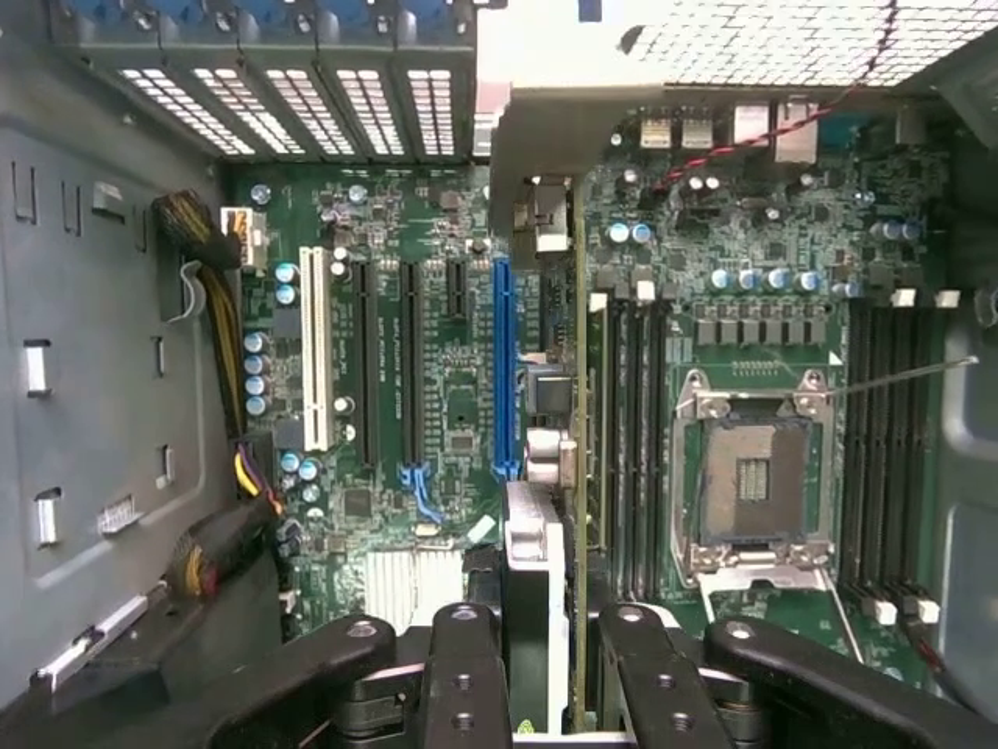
(1) Taking the gpu at 548,546 as the reference, is the green motherboard at 437,376 farther or closer from the camera's point of view?
Solution: Farther
(2) Across the image, toward the CPU socket at 757,476, which way does the gpu at 548,546 need to go? Left or right?
Solution: Right
(3) Would a finger opening of 16 centimeters be too small for the CPU socket at 757,476?
Solution: No
